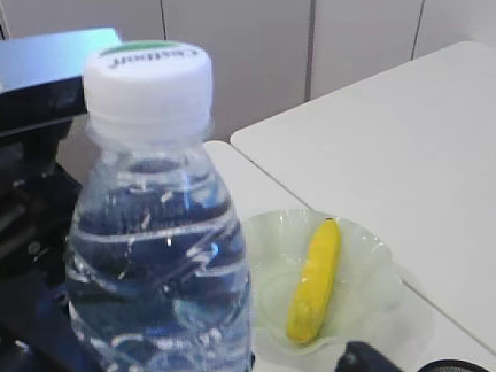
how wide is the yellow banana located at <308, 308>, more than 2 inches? no
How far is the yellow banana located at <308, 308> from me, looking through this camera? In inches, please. 24.2 inches
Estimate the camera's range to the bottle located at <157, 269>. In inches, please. 7.4 inches
